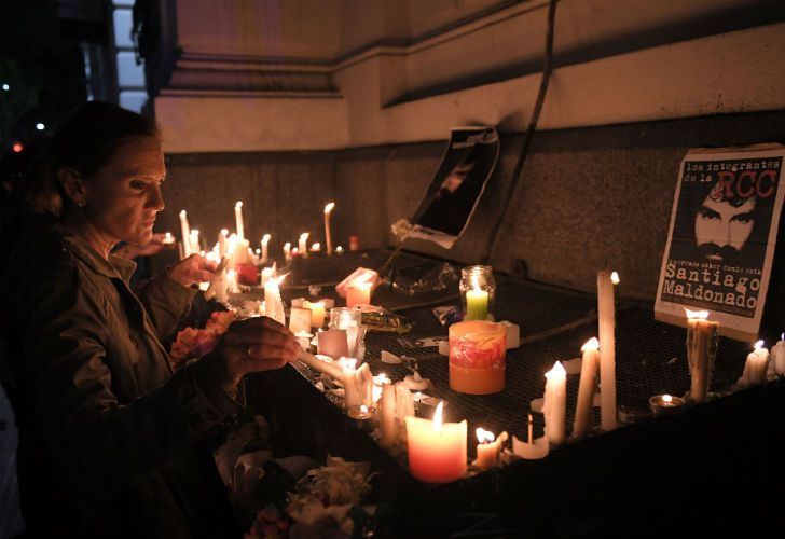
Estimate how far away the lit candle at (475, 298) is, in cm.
286.1
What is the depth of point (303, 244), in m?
4.824
